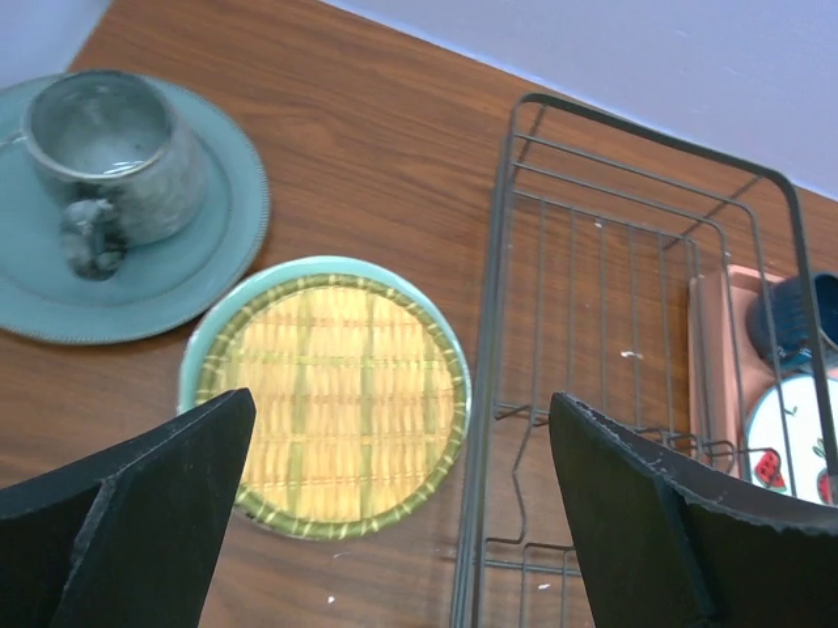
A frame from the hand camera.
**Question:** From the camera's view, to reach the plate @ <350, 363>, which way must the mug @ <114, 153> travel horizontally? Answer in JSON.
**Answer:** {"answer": "right"}

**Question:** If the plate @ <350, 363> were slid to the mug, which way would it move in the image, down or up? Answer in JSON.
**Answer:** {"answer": "up"}

